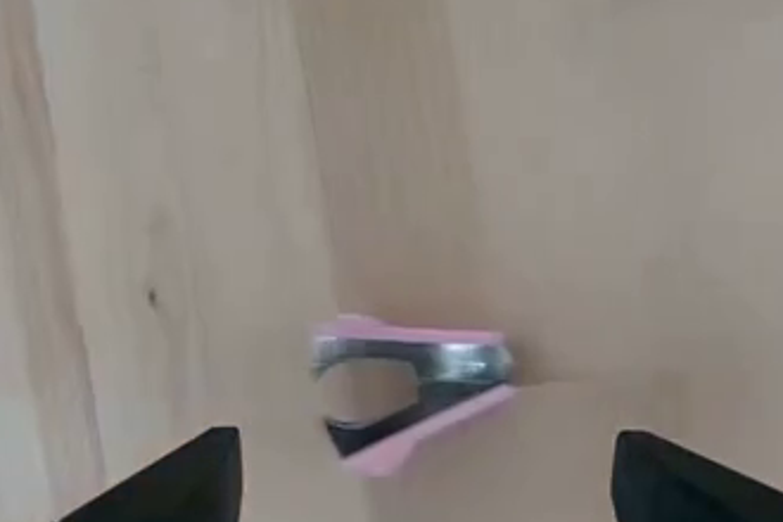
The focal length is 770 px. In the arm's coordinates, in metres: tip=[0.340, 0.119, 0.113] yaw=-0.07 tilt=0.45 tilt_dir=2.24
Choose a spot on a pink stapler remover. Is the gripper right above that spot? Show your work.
Pink stapler remover: pixel (456, 359)
Spot straight below the gripper: (532, 381)
Offset right in the picture ≈ -0.020 m
Offset up in the picture ≈ 0.007 m
Picture right, in the arm's axes = (cos(yaw), sin(yaw)) = (cos(-0.07), sin(-0.07)) = (0.998, -0.070)
Picture up, in the arm's axes = (-sin(yaw), cos(yaw)) = (0.070, 0.998)
Move = offset right × picture right + offset up × picture up = -0.020 × (0.998, -0.070) + 0.007 × (0.070, 0.998) = (-0.019, 0.008) m
Goal = tip + move = (0.340, 0.119) + (-0.019, 0.008) = (0.321, 0.127) m
Length of the move = √((-0.019)² + 0.008²) = 0.021 m
Lined up (within 0.02 m)? 0.021 ≥ 0.02, so no
